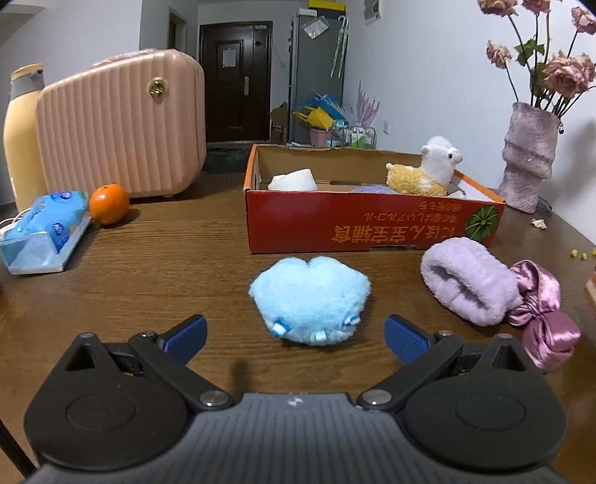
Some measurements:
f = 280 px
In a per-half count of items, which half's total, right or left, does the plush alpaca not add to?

left

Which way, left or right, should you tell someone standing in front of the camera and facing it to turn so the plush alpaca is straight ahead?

left

